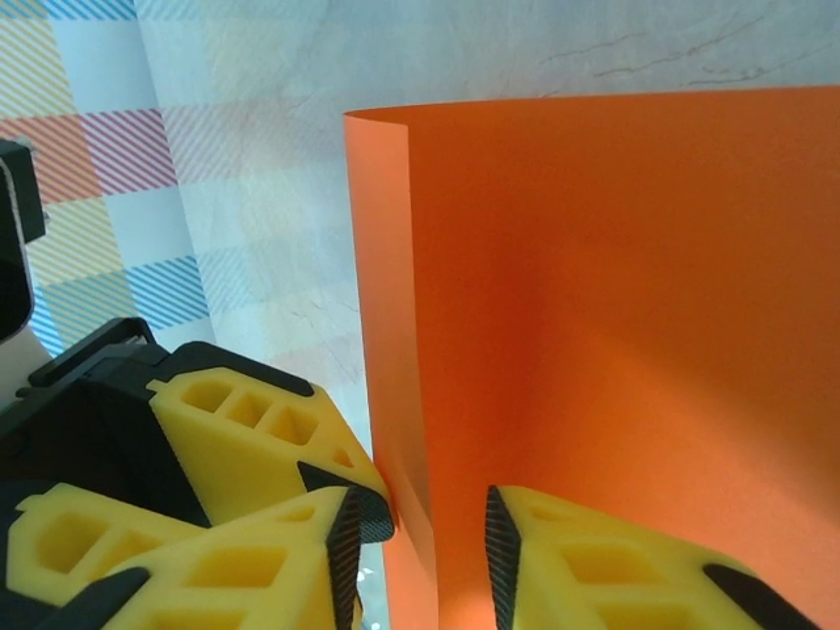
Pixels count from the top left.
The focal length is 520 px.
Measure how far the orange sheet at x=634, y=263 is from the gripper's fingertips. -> About 6.0 cm.
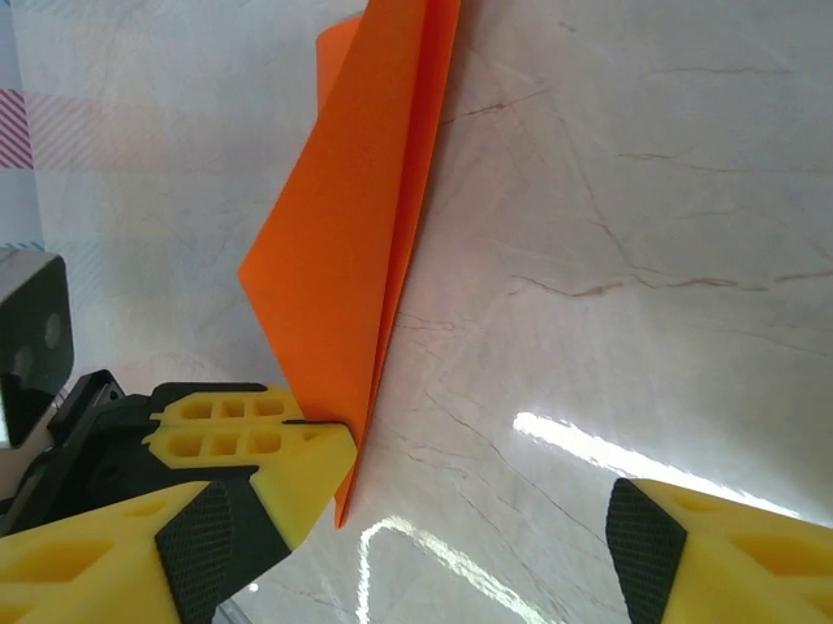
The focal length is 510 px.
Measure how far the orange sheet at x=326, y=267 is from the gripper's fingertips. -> About 8.0 cm.
